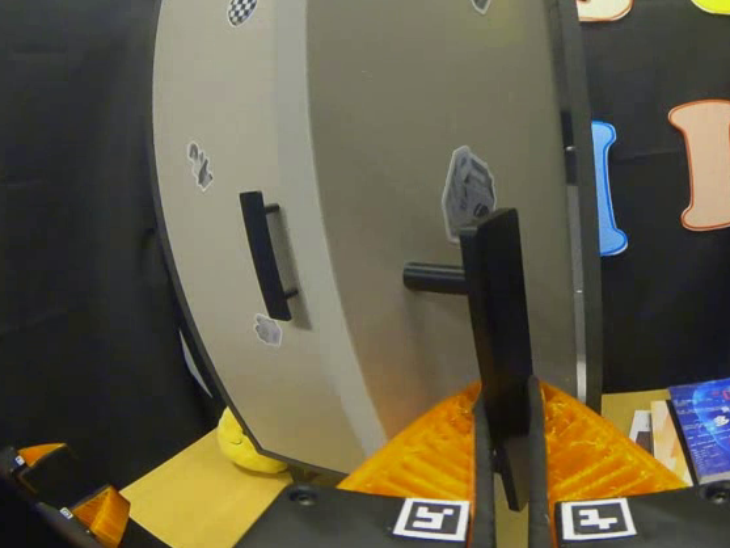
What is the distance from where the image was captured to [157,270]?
1280 millimetres

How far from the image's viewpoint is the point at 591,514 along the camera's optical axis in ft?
0.198

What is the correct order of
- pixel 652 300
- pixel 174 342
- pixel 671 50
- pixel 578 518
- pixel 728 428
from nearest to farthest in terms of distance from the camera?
pixel 578 518 → pixel 728 428 → pixel 671 50 → pixel 652 300 → pixel 174 342

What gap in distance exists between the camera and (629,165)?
2.294 feet

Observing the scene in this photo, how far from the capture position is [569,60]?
23.5 centimetres

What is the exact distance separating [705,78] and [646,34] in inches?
6.63

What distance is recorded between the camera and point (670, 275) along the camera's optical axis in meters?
0.732

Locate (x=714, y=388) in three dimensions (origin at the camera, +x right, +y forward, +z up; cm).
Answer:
(57.5, 52.9, -26.8)

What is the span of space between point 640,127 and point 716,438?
2.276 feet

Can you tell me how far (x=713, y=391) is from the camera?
0.526m

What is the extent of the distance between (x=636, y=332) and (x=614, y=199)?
35.9 cm

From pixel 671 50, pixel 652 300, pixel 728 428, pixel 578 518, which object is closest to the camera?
pixel 578 518

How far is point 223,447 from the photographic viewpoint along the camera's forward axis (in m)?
0.713

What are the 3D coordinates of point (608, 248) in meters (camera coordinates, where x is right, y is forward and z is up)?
(0.502, 0.768, 0.050)

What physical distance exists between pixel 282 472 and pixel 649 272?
2.894 feet

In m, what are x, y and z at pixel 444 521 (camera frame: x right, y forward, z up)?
(0.010, 0.068, -0.055)

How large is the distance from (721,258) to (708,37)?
0.570m

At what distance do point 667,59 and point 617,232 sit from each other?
1.465ft

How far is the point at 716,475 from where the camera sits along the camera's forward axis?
1.224 ft

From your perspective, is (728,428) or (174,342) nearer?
(728,428)

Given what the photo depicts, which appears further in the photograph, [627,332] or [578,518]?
[627,332]

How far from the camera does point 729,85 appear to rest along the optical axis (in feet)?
1.741
